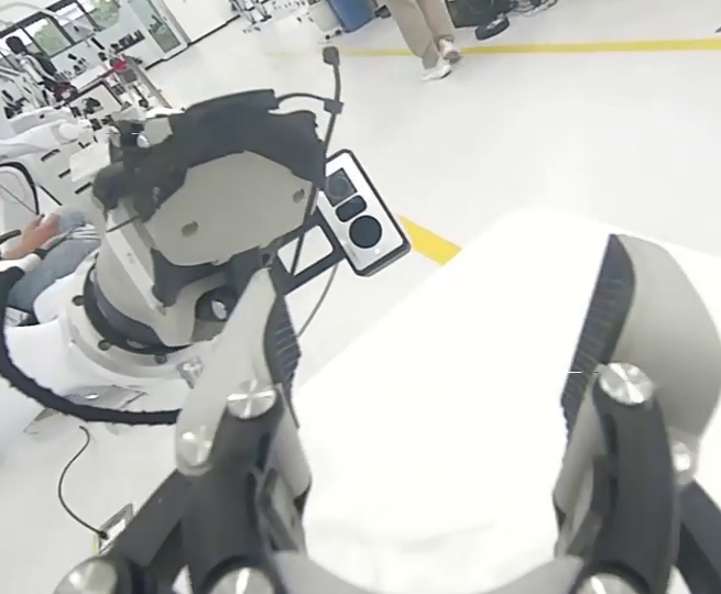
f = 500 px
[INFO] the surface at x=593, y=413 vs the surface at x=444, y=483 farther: the surface at x=444, y=483
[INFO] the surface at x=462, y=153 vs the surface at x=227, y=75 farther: the surface at x=227, y=75
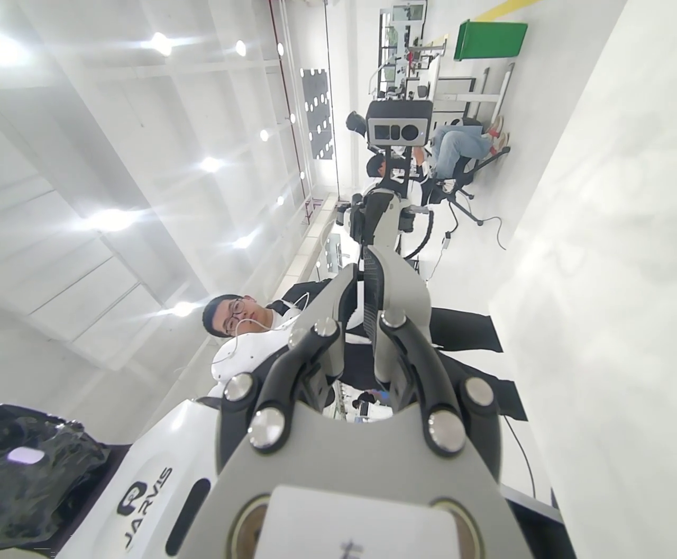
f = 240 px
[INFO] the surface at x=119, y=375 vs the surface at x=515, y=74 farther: the surface at x=119, y=375
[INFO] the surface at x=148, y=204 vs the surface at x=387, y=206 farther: the surface at x=148, y=204
